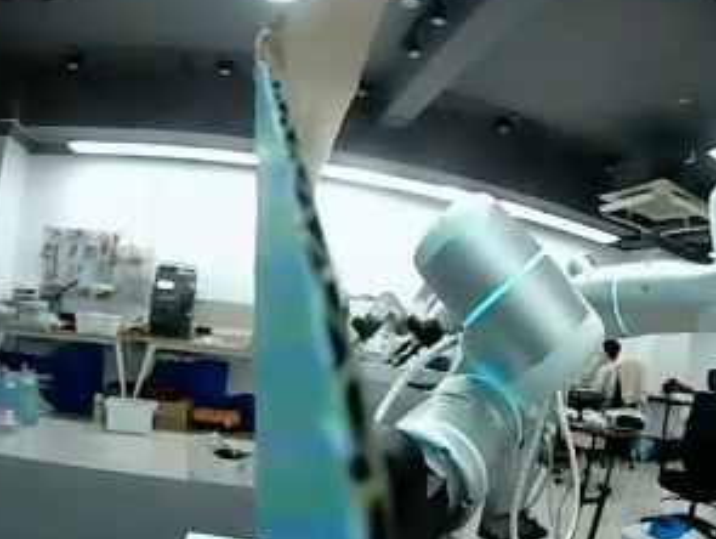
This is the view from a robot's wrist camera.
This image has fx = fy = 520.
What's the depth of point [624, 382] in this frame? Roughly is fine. approx. 472cm
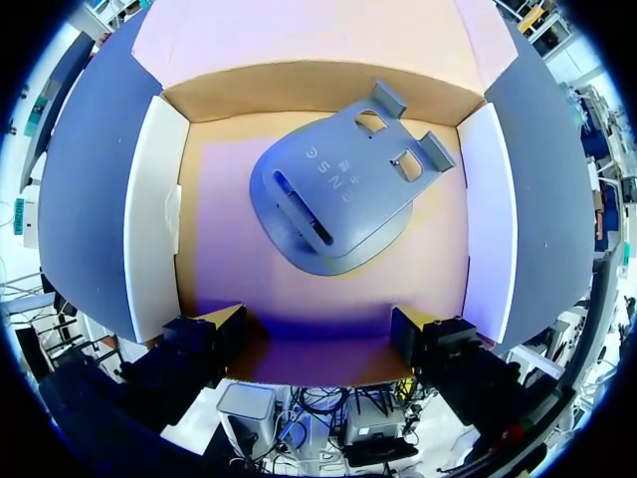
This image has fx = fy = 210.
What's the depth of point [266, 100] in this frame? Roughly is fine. approx. 10cm
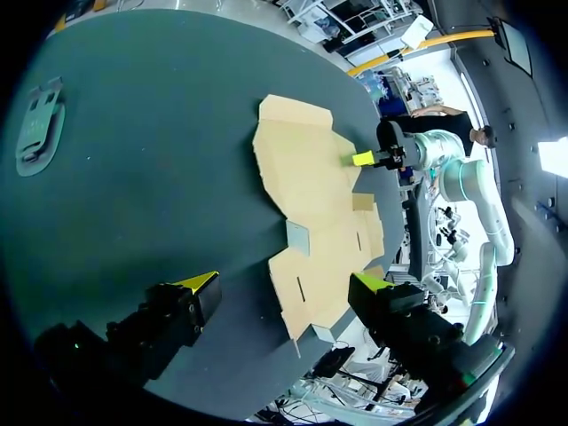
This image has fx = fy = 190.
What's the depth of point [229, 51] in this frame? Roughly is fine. approx. 21cm
